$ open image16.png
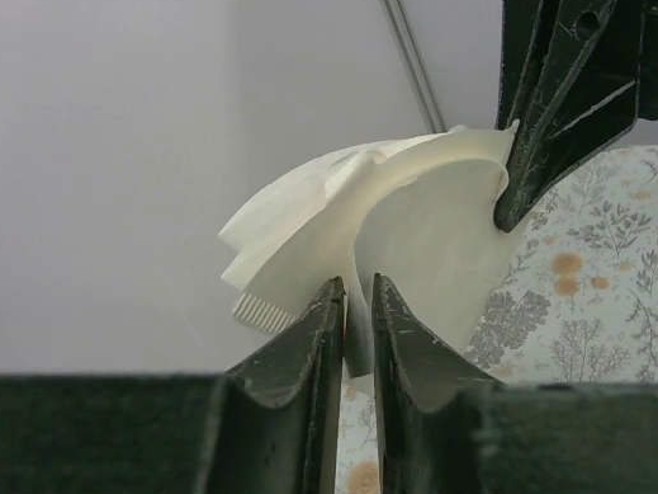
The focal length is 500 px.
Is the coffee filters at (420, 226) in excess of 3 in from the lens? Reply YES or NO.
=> YES
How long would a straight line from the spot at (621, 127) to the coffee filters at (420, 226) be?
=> About 4.5 in
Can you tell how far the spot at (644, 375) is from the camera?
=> About 19.0 in
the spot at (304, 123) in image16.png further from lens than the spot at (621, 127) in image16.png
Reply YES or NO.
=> YES
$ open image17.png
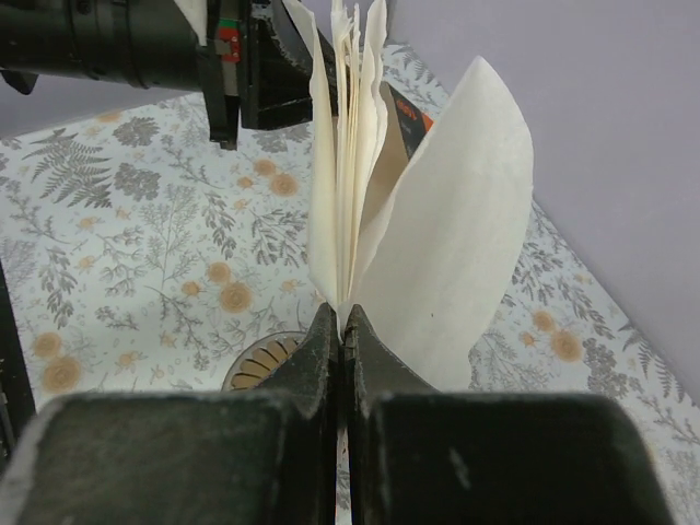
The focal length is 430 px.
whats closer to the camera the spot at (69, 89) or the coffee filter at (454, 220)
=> The coffee filter at (454, 220)
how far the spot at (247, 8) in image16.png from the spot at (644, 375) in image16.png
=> About 25.8 in
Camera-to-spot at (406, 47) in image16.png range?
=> About 35.9 in
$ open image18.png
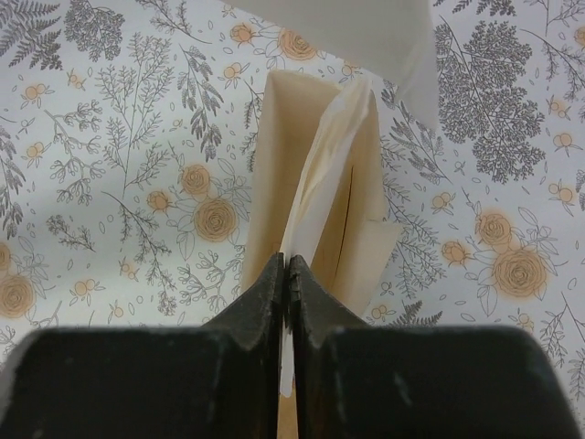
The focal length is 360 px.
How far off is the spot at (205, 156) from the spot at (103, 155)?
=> About 3.8 in
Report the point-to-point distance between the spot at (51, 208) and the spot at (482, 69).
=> About 16.2 in
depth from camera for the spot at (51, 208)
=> About 13.1 in
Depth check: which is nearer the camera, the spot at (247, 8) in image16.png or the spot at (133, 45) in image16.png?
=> The spot at (133, 45) in image16.png
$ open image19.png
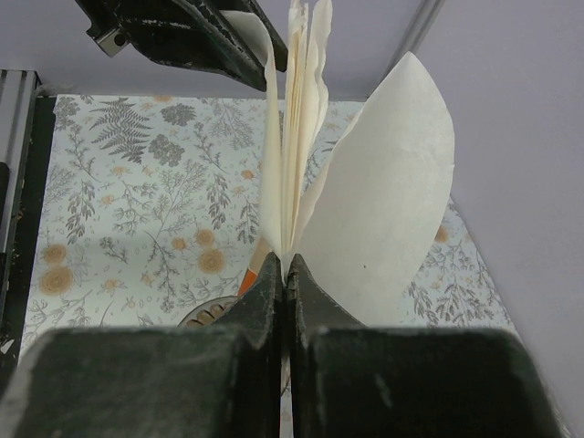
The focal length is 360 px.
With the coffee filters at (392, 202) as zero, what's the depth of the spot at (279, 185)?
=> About -1.4 in
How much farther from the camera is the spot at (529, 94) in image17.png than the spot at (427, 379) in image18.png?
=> 22.8 in
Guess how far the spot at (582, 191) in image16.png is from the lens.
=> About 28.4 in
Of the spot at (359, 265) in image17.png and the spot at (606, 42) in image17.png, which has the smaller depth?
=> The spot at (359, 265) in image17.png
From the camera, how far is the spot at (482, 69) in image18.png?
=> About 12.3 in
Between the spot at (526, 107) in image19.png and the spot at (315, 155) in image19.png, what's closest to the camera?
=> The spot at (526, 107) in image19.png
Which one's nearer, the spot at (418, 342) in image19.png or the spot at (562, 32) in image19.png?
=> The spot at (418, 342) in image19.png
